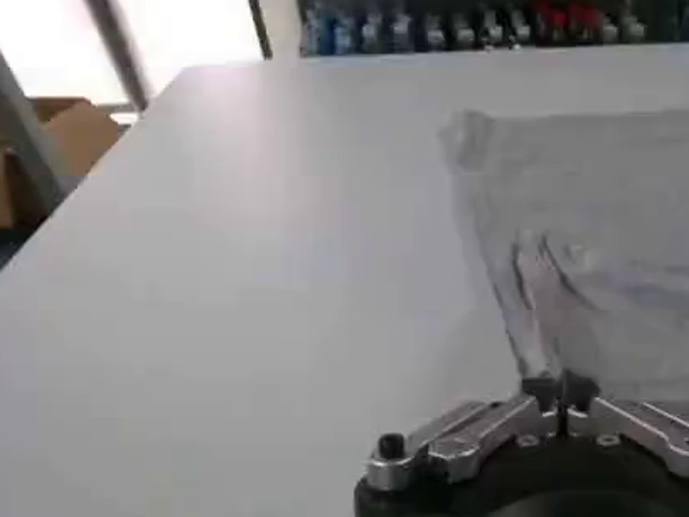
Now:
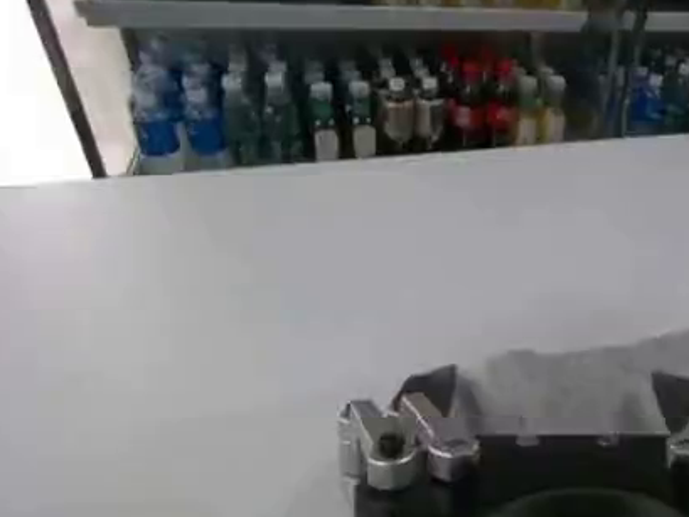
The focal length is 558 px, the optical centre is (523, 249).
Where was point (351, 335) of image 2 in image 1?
[391, 123]
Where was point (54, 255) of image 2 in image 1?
[259, 88]
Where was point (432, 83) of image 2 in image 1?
[525, 30]
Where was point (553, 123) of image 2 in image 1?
hidden
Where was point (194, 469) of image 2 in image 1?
[312, 156]
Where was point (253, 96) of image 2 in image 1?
[384, 40]
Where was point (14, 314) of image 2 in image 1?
[243, 107]
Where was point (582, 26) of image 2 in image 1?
out of view
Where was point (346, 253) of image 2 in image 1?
[399, 93]
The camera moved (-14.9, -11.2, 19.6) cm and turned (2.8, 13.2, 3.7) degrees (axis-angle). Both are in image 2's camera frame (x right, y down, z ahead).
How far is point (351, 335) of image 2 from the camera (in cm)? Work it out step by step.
Same point in image 1: (391, 123)
Lens distortion: small
With the camera's turn undone = (391, 123) rotated by (-2.8, -13.2, -3.7) degrees = (239, 155)
Parallax in y = 155 - 335 = -180 px
Pixels from centre = 155 - 249 = -94 px
Depth = (focal length × move down - pixels from centre × move ahead) / parallax = (558 × (-11.2) - (-94) × 19.6) / (-180) = (-6249.6 - (-1842.4)) / (-180) = -4407.2 / (-180) = 24.5 cm
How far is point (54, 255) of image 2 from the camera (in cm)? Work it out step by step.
Same point in image 1: (259, 88)
Lens distortion: small
With the camera's turn undone = (259, 88) rotated by (-2.8, -13.2, -3.7) degrees = (73, 119)
Parallax in y = 119 - 255 = -136 px
Pixels from centre = 119 - 249 = -130 px
Depth = (focal length × move down - pixels from centre × move ahead) / parallax = (558 × (-11.2) - (-130) × 19.6) / (-136) = (-6249.6 - (-2548)) / (-136) = -3701.6 / (-136) = 27.2 cm
